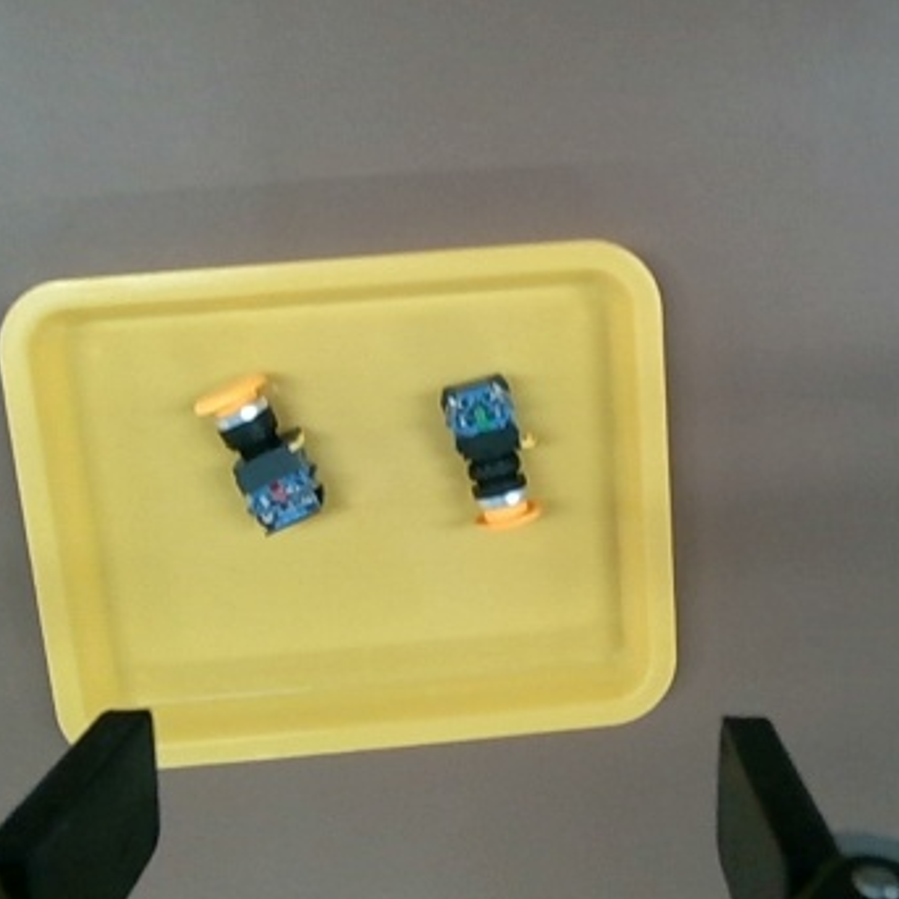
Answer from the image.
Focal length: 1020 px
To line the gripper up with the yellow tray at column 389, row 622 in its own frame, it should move 5.6 cm to the left and 12.3 cm down.
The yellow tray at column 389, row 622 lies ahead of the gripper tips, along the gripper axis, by 39.2 cm.
